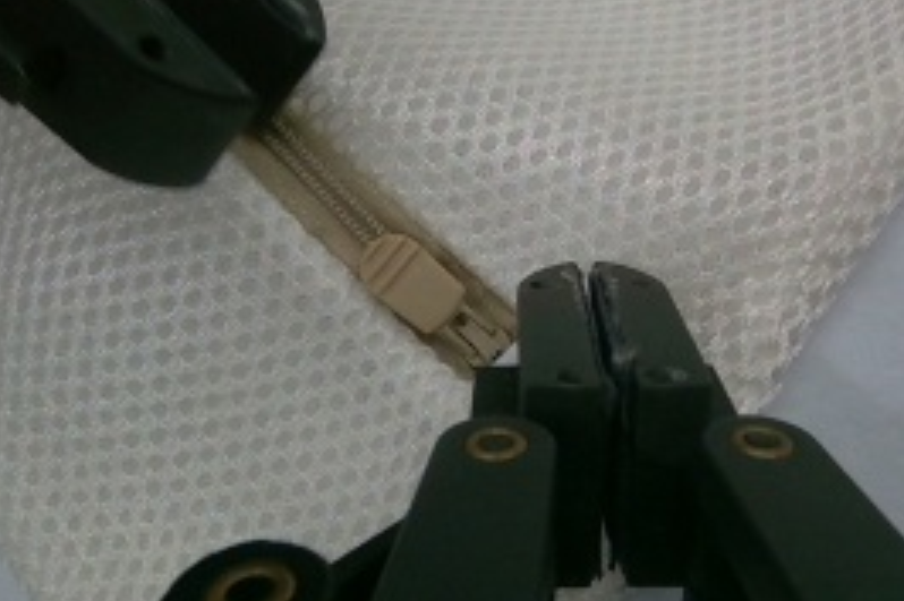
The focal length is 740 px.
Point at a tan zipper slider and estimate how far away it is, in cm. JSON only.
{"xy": [406, 280], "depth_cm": 10.2}
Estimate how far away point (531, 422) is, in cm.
7.2
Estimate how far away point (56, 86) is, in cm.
8.6
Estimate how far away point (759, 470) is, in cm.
6.4
